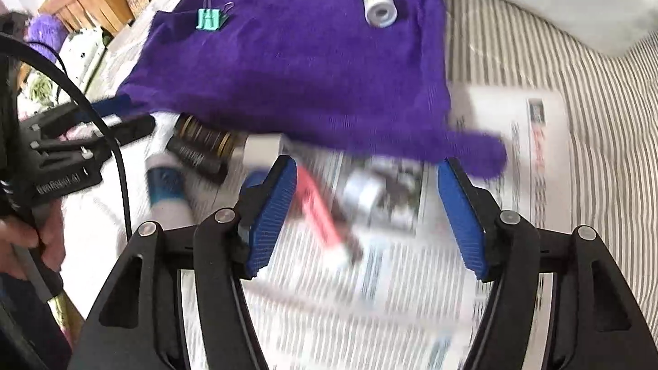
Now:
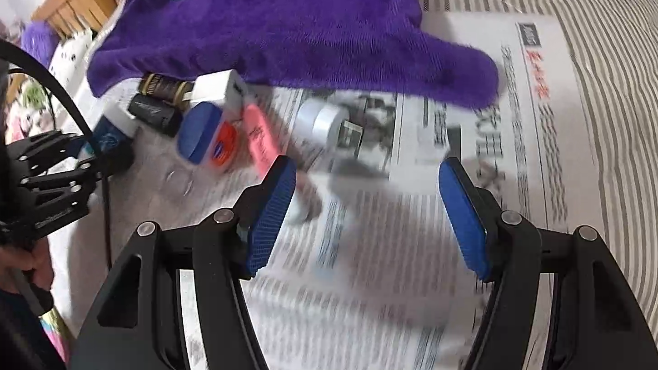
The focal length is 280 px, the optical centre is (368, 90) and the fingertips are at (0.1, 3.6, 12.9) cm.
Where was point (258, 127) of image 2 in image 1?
[308, 189]
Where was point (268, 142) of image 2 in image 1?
[318, 203]
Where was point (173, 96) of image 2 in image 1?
[217, 146]
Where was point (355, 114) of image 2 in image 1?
[390, 183]
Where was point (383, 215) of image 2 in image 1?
[410, 260]
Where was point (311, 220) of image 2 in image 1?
[355, 263]
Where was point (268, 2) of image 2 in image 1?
[299, 55]
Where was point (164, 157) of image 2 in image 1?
[212, 202]
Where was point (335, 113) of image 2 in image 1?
[377, 187]
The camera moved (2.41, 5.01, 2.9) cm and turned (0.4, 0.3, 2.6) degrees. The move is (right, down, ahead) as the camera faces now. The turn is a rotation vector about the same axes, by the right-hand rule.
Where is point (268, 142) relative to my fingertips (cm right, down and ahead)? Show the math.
Same point in image 1: (318, 203)
Lens distortion: too large to triangulate
Depth ≈ 14.4 cm
Right of the camera ≈ -5.4 cm
Down from the camera ≈ 2.8 cm
From the fingertips = (right, down, depth) - fingertips = (-5.4, 2.8, 14.4) - (0.1, 3.6, 12.9) = (-5.5, -0.8, 1.5) cm
Is that point where the fingertips would close? no
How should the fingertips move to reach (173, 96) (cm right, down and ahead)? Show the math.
Same point in image 1: (217, 146)
Lens distortion: too large to triangulate
Depth ≈ 17.9 cm
Right of the camera ≈ -15.1 cm
Down from the camera ≈ 0.5 cm
From the fingertips = (right, down, depth) - fingertips = (-15.1, 0.5, 17.9) - (0.1, 3.6, 12.9) = (-15.2, -3.1, 5.0) cm
Is that point where the fingertips would close? no
